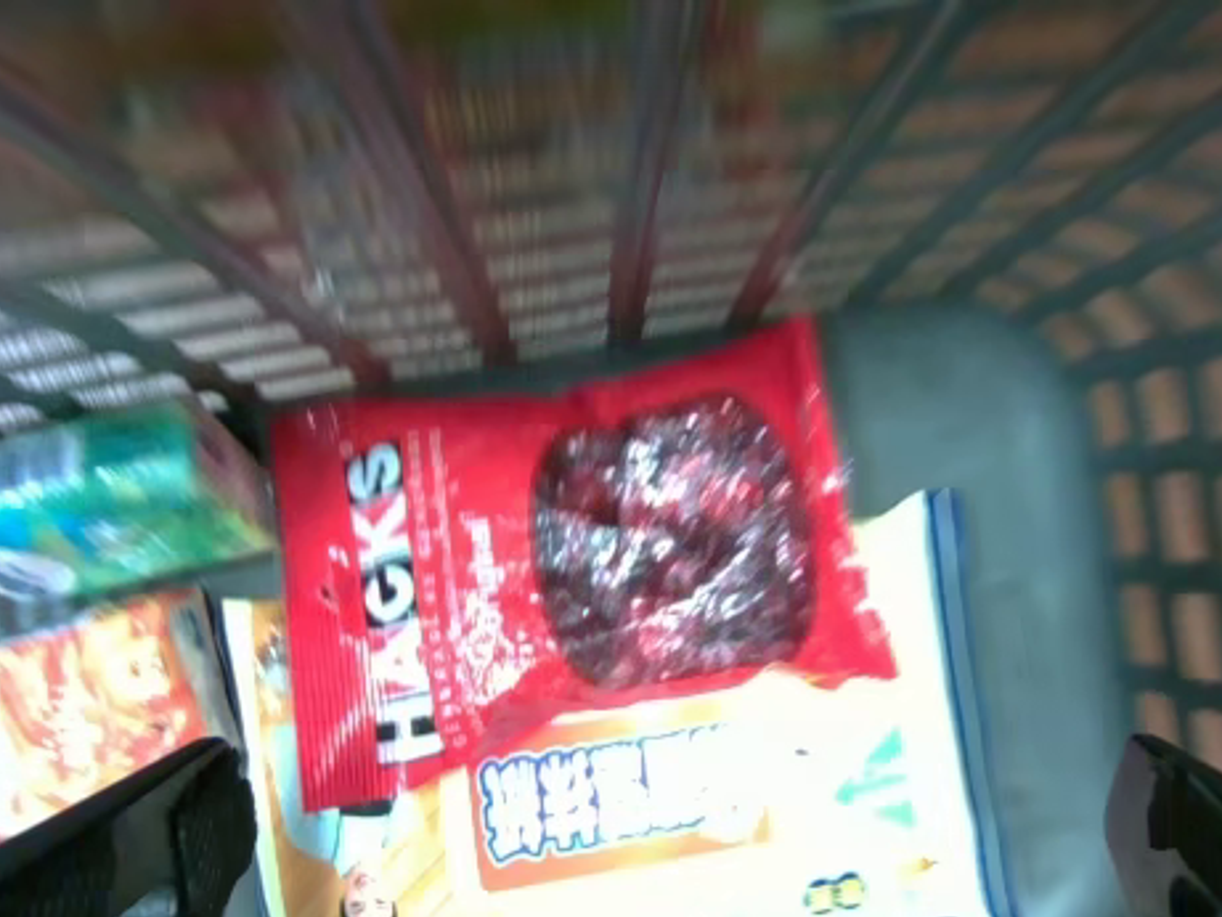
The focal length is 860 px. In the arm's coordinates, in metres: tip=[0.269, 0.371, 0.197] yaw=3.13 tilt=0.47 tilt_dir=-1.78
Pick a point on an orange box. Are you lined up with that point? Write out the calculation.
Orange box: at (59, 719)
Where the gripper would land: (621, 598)
Gap right in the image ≈ -0.151 m
Gap up in the image ≈ -0.031 m
Image right, in the arm's axes = (cos(yaw), sin(yaw)) = (cos(3.13), sin(3.13)) = (-1.000, 0.012)
Image up, in the arm's axes = (-sin(yaw), cos(yaw)) = (-0.012, -1.000)
Move = gap right · image right + gap up · image up = -0.151 · (-1.000, 0.012) + (-0.031) · (-0.012, -1.000) = (0.151, 0.029) m
Goal = tip + move = (0.269, 0.371) + (0.151, 0.029) = (0.420, 0.400) m
Distance to move = √(0.151² + 0.029²) = 0.154 m
Lined up (within 0.02 m)? 0.154 ≥ 0.02, so no
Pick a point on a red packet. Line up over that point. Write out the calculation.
Red packet: at (557, 571)
Where the gripper would land: (621, 598)
Gap right in the image ≈ -0.018 m
Gap up in the image ≈ 0.008 m
Image right, in the arm's axes = (cos(yaw), sin(yaw)) = (cos(3.13), sin(3.13)) = (-1.000, 0.012)
Image up, in the arm's axes = (-sin(yaw), cos(yaw)) = (-0.012, -1.000)
Move = gap right · image right + gap up · image up = -0.018 · (-1.000, 0.012) + 0.008 · (-0.012, -1.000) = (0.018, -0.008) m
Goal = tip + move = (0.269, 0.371) + (0.018, -0.008) = (0.287, 0.363) m
Distance to move = √(0.018² + (-0.008)²) = 0.01970 m
Lined up to begin with (within 0.02 m)? 0.01970 < 0.02, so yes
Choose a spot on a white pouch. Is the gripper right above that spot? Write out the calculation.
White pouch: at (894, 769)
Where the gripper would land: (621, 598)
Gap right in the image ≈ 0.087 m
Gap up in the image ≈ -0.055 m
Image right, in the arm's axes = (cos(yaw), sin(yaw)) = (cos(3.13), sin(3.13)) = (-1.000, 0.012)
Image up, in the arm's axes = (-sin(yaw), cos(yaw)) = (-0.012, -1.000)
Move = gap right · image right + gap up · image up = 0.087 · (-1.000, 0.012) + (-0.055) · (-0.012, -1.000) = (-0.086, 0.056) m
Goal = tip + move = (0.269, 0.371) + (-0.086, 0.056) = (0.183, 0.427) m
Distance to move = √((-0.086)² + 0.056²) = 0.103 m
Lined up (within 0.02 m)? 0.103 ≥ 0.02, so no
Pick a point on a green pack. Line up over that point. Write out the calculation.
Green pack: at (70, 507)
Where the gripper would land: (621, 598)
Gap right in the image ≈ -0.135 m
Gap up in the image ≈ 0.026 m
Image right, in the arm's axes = (cos(yaw), sin(yaw)) = (cos(3.13), sin(3.13)) = (-1.000, 0.012)
Image up, in the arm's axes = (-sin(yaw), cos(yaw)) = (-0.012, -1.000)
Move = gap right · image right + gap up · image up = -0.135 · (-1.000, 0.012) + 0.026 · (-0.012, -1.000) = (0.135, -0.028) m
Goal = tip + move = (0.269, 0.371) + (0.135, -0.028) = (0.404, 0.343) m
Distance to move = √(0.135² + (-0.028)²) = 0.138 m
Lined up to begin with (within 0.02 m)? 0.138 ≥ 0.02, so no
